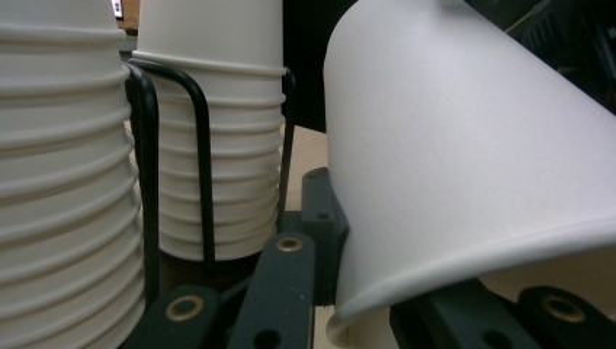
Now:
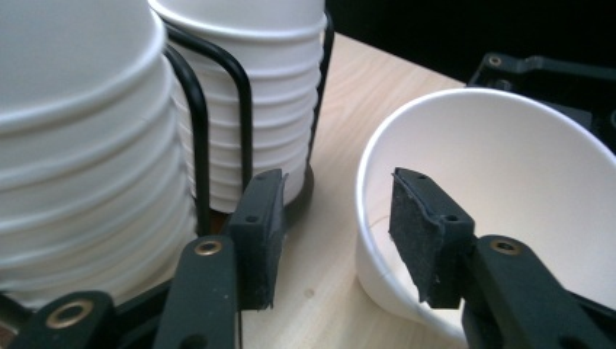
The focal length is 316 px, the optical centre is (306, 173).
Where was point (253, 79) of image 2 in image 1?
[214, 104]
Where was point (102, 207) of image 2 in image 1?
[20, 160]
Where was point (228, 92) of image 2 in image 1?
[191, 117]
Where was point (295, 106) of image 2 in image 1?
[258, 140]
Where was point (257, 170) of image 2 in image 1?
[220, 206]
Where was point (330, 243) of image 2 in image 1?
hidden
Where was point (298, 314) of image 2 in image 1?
out of view
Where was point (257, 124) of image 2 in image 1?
[219, 152]
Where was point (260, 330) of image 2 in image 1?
out of view
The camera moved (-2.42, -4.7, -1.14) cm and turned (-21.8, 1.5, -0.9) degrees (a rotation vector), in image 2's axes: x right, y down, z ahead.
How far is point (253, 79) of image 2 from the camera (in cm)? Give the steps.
Same point in image 1: (214, 104)
Lens distortion: small
With the camera's turn undone = (214, 104) rotated by (21.8, -1.5, 0.9) degrees = (190, -44)
Disparity in y = -44 - 79 = -123 px
Pixels from centre = -44 - 173 = -217 px
Depth = (focal length * move down - pixels from centre * move ahead) / disparity = (316 * (-4.7) - (-217) * (-1.14)) / (-123) = (-1485.2 - 247.38) / (-123) = -1732.58 / (-123) = 14.1 cm
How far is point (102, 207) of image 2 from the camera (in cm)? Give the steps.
Same point in image 1: (20, 160)
Lens distortion: small
With the camera's turn undone = (20, 160) rotated by (21.8, -1.5, 0.9) degrees = (-24, 24)
Disparity in y = 24 - 207 = -183 px
Pixels from centre = 24 - 173 = -149 px
Depth = (focal length * move down - pixels from centre * move ahead) / disparity = (316 * (-4.7) - (-149) * (-1.14)) / (-183) = (-1485.2 - 169.86) / (-183) = -1655.06 / (-183) = 9.0 cm
